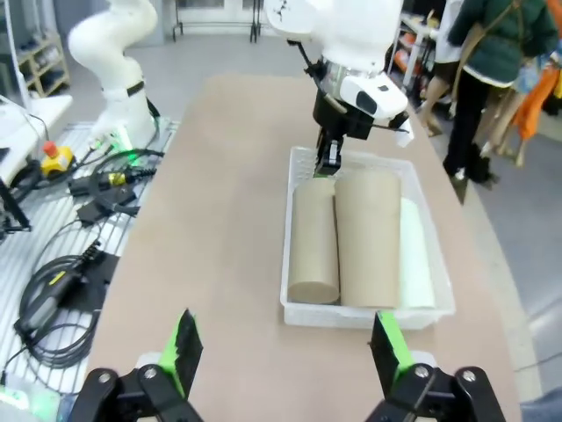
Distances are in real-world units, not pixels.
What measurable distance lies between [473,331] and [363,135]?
0.329 metres

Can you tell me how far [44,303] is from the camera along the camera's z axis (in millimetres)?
450

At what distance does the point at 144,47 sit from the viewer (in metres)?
3.124

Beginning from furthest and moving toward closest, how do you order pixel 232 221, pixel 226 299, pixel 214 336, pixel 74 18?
pixel 74 18 > pixel 232 221 > pixel 226 299 > pixel 214 336

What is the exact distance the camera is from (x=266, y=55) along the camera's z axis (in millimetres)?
2946

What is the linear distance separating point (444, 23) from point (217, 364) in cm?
220.2

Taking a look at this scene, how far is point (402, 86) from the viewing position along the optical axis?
269.8cm

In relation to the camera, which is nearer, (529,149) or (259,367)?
(259,367)

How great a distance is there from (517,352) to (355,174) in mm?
1530

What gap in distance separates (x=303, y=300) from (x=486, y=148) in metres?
2.167

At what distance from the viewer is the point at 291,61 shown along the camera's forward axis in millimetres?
2900

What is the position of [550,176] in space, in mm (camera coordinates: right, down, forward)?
(2463, -413, 2199)

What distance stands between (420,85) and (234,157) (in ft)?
8.551

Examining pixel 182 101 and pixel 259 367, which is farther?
pixel 182 101

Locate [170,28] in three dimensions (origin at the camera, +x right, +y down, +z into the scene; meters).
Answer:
(-1.366, -2.308, 3.180)

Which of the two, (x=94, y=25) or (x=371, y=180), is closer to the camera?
(x=371, y=180)

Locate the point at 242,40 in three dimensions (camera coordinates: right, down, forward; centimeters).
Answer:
(-47.9, -207.8, 324.5)

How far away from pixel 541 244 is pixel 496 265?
54.9cm

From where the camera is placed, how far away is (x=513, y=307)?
1354mm

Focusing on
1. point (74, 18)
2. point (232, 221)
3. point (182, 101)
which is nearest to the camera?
point (232, 221)

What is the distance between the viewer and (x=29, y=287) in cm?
49.4

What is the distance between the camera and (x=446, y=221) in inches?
20.68

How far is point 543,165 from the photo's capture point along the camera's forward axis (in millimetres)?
2282
